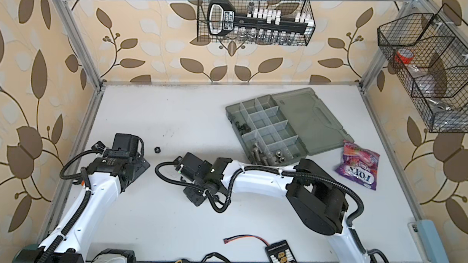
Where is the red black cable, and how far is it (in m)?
(229, 238), 0.826 m
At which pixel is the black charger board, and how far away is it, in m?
(283, 259), 0.771 m
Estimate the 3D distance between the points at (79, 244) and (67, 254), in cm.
1.9
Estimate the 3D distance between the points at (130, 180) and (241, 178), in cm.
24.8
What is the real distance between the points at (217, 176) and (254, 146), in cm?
38.1
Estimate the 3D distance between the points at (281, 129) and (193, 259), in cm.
54.8
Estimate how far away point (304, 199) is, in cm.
50.9
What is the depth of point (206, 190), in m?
0.668
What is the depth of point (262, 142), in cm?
98.3
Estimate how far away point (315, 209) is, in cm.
51.1
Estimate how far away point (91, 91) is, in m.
1.265
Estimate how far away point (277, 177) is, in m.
0.560
